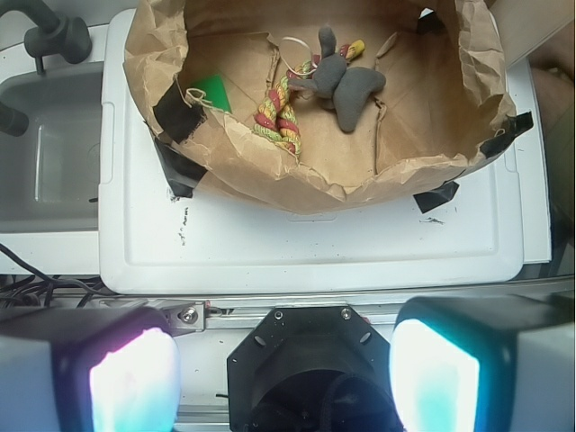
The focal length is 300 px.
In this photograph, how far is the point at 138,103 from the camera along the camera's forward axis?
19.2cm

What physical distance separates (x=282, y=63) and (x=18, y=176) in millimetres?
353

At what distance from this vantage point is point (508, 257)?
10.53 inches

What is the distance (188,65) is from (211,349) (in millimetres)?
285

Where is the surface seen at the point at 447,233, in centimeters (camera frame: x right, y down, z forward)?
(16.3, 1.2, 27.3)

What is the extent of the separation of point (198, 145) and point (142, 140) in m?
0.15

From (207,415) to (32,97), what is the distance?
0.42 metres

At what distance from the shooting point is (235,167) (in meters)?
0.17

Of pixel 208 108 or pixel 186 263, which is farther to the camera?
pixel 186 263

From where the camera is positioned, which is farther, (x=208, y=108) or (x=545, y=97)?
(x=545, y=97)

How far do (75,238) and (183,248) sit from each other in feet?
0.39

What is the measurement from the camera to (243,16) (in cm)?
28.7

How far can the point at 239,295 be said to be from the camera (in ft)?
0.93

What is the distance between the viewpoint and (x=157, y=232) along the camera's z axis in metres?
0.29

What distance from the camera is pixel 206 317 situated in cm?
28.2

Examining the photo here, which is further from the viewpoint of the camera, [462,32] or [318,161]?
[318,161]

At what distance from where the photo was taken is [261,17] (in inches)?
11.34

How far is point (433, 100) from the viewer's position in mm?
283

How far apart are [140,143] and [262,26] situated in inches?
6.75

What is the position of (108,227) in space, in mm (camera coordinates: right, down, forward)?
(-164, 6, 288)

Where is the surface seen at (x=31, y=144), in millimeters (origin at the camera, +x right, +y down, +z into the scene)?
(-322, -101, 370)
